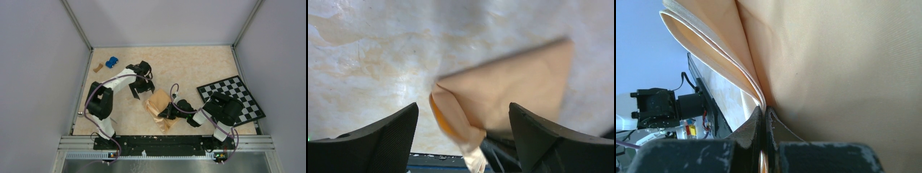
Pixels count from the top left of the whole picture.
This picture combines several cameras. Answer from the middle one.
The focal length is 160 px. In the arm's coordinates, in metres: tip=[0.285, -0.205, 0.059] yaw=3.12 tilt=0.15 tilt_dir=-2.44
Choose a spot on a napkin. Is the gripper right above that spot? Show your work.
Napkin: pixel (510, 87)
Spot straight below the gripper: (459, 74)
Gap right in the picture ≈ 0.069 m
Gap up in the picture ≈ -0.028 m
Picture right, in the arm's axes = (cos(yaw), sin(yaw)) = (cos(3.12), sin(3.12)) = (-1.000, 0.022)
Picture up, in the arm's axes = (-sin(yaw), cos(yaw)) = (-0.022, -1.000)
Move = gap right * picture right + gap up * picture up = 0.069 * (-1.000, 0.022) + (-0.028) * (-0.022, -1.000) = (-0.068, 0.030) m
Target = tip + move = (0.285, -0.205) + (-0.068, 0.030) = (0.217, -0.175) m
Distance to move = sqrt((-0.068)^2 + 0.030^2) = 0.074 m
Lined up (within 0.02 m)? 0.074 >= 0.02, so no
